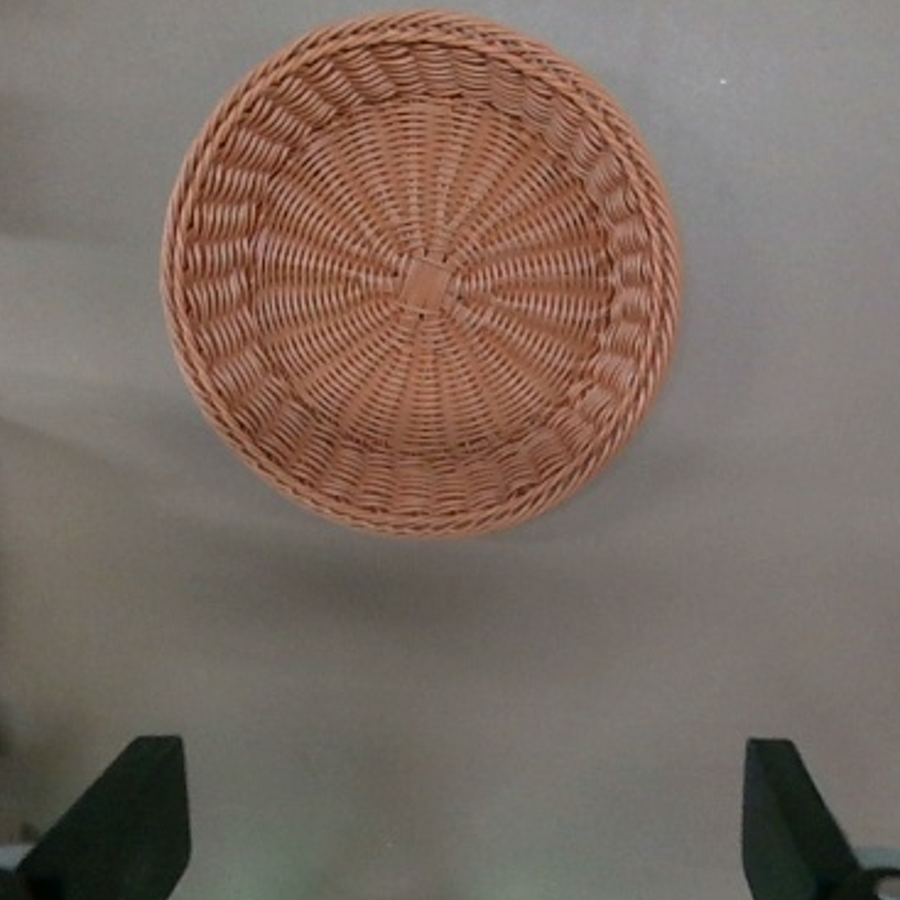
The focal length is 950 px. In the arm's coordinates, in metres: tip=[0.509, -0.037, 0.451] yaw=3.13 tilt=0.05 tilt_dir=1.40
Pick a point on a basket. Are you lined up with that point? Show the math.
Basket: at (420, 253)
Where the gripper would land: (524, 385)
Offset right in the image ≈ -0.061 m
Offset up in the image ≈ 0.080 m
Image right, in the arm's axes = (cos(yaw), sin(yaw)) = (cos(3.13), sin(3.13)) = (-1.000, 0.012)
Image up, in the arm's axes = (-sin(yaw), cos(yaw)) = (-0.012, -1.000)
Move = offset right × image right + offset up × image up = -0.061 × (-1.000, 0.012) + 0.080 × (-0.012, -1.000) = (0.060, -0.081) m
Goal = tip + move = (0.509, -0.037) + (0.060, -0.081) = (0.569, -0.118) m
Distance to move = √(0.060² + (-0.081)²) = 0.101 m
Lined up (within 0.02 m)? 0.101 ≥ 0.02, so no
